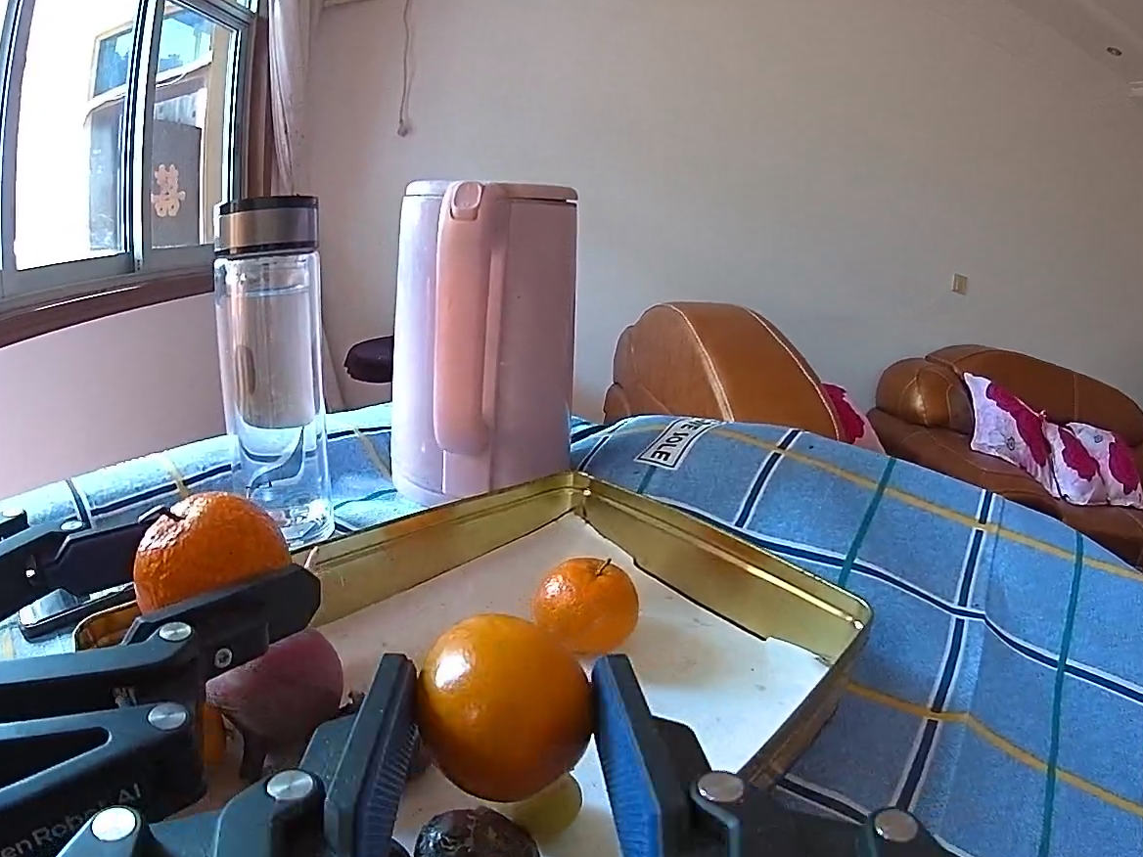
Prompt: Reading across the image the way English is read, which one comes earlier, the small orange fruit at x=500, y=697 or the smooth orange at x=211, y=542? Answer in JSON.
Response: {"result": "the smooth orange"}

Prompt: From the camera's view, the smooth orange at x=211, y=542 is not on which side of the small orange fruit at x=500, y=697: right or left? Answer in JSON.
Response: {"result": "right"}

